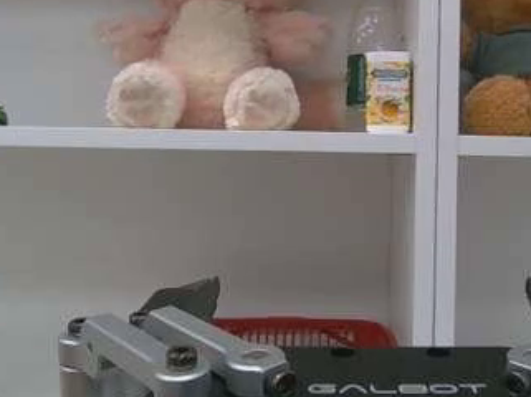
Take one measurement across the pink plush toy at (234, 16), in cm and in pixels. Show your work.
Physical span ≈ 21.1 cm
Edge pixels: (117, 20), (312, 14)
Span in pixels = √((312 − 117)² + (20 − 14)²) = 195 px
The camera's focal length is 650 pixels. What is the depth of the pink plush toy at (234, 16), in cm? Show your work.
Distance = focal length × physical span ÷ span in pixels = 650 × 21.1 ÷ 195 = 70.3 cm
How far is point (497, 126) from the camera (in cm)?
60.9
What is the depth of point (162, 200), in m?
0.824
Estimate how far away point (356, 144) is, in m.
0.591
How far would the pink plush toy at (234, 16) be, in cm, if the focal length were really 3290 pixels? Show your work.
Distance = focal length × physical span ÷ span in pixels = 3290 × 21.1 ÷ 195 = 356.0 cm
